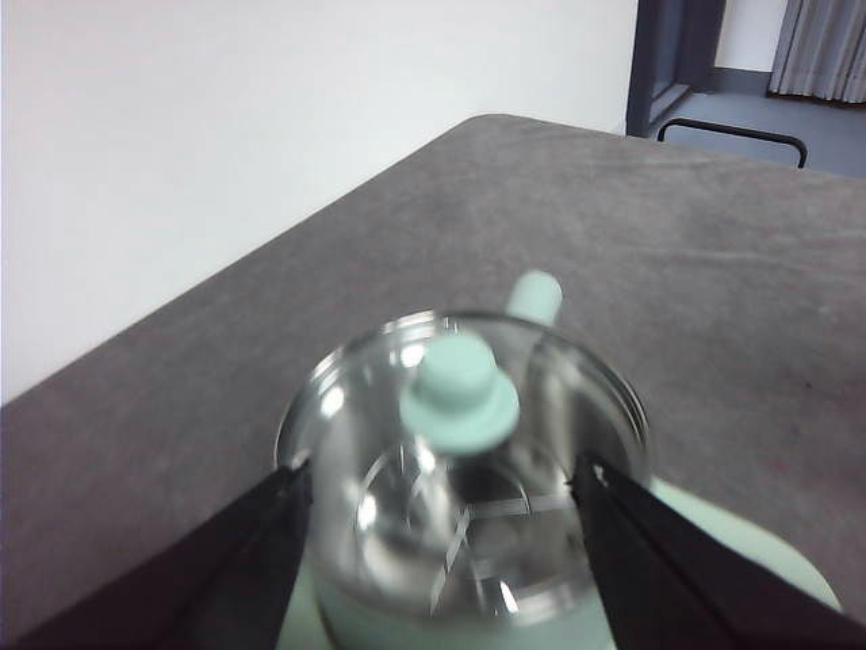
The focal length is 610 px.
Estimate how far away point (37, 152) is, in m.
0.474
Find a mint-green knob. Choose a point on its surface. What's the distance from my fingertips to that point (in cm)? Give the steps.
Where the fingertips would meet: pixel (448, 473), depth ≈ 12.3 cm
Mint-green knob: pixel (458, 405), depth ≈ 24.0 cm
Ahead = object depth - fingertip depth = 24.0 - 12.3 = 11.7 cm
Right of the fingertips ≈ 0.5 cm
Down from the fingertips ≈ 0.2 cm
Total distance = √(ahead² + right² + down²) = √(11.7² + 0.5² + 0.2²) = 11.7 cm
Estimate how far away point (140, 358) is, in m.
0.542
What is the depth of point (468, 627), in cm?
20.6
